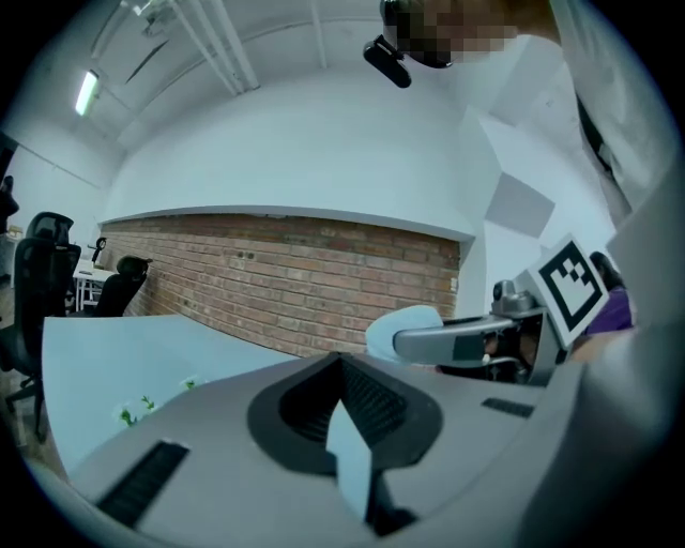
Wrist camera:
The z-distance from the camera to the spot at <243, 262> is seventy-nine centimetres.
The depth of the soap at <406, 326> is fifteen centimetres.
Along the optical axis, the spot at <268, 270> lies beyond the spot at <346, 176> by eleven centimetres.
